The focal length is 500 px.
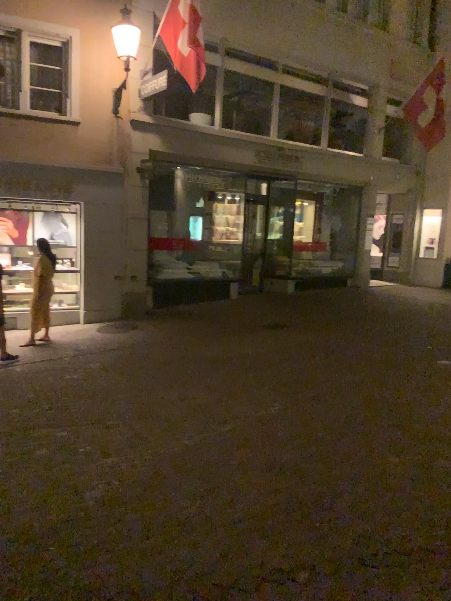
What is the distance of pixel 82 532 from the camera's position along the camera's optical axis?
8.97 feet

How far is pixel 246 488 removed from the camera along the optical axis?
312 cm

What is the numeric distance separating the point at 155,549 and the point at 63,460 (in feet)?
4.49

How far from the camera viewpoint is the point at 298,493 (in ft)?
9.97

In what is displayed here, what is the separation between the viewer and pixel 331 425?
4.11m

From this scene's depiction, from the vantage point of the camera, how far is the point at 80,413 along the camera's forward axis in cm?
461

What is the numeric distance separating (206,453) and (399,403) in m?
1.91

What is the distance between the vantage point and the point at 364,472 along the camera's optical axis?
3.27m

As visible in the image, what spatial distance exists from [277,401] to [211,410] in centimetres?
65

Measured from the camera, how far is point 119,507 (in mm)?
2973

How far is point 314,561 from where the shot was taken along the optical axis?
2.41m

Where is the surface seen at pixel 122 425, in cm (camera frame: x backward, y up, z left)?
(-428, -112, 88)

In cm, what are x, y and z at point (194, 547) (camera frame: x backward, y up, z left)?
(-256, -130, 15)

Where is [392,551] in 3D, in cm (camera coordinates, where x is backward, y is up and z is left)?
(-245, -126, -82)

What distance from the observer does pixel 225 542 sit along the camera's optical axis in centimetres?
259
